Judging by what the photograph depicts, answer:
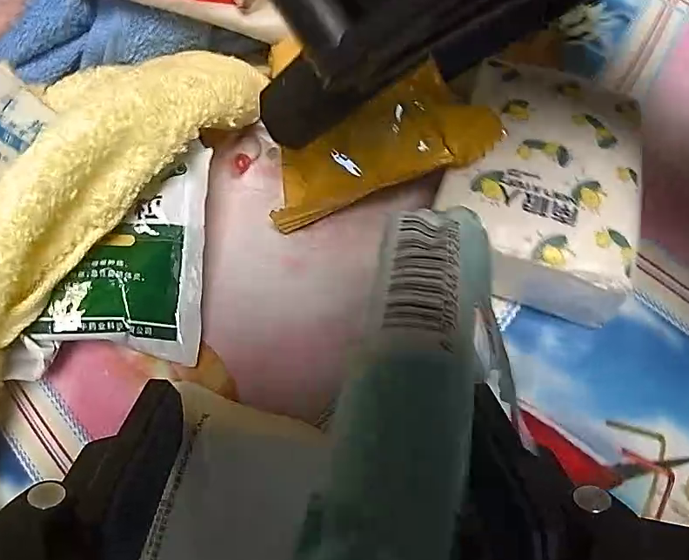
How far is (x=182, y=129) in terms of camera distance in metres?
0.127

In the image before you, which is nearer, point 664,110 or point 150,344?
point 150,344

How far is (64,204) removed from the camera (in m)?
0.115

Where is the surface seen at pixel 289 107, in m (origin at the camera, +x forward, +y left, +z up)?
(0.118, 0.012, 0.039)

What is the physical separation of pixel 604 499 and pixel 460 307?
4.5 centimetres

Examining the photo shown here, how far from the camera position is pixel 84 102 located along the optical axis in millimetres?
115

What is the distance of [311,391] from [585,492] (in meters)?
0.072

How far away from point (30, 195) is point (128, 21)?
7.9 cm

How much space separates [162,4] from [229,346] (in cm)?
10.5

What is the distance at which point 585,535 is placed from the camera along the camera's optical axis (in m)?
0.069

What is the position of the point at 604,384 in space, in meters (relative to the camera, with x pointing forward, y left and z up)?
(0.124, -0.066, -0.027)

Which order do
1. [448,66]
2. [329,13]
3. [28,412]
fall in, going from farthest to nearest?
[448,66], [28,412], [329,13]

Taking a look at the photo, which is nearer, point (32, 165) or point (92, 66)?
point (32, 165)

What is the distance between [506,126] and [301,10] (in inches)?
3.50

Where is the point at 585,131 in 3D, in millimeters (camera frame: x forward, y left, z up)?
(135, -67, 41)

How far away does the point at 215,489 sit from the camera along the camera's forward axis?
0.109m

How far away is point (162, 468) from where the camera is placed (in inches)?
3.79

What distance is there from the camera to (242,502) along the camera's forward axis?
0.353 ft

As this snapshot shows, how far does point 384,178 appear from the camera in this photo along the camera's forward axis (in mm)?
133

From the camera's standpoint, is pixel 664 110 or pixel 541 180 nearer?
pixel 541 180

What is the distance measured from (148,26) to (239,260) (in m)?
0.086

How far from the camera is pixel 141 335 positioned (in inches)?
5.11

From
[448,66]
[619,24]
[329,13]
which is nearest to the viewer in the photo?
[329,13]
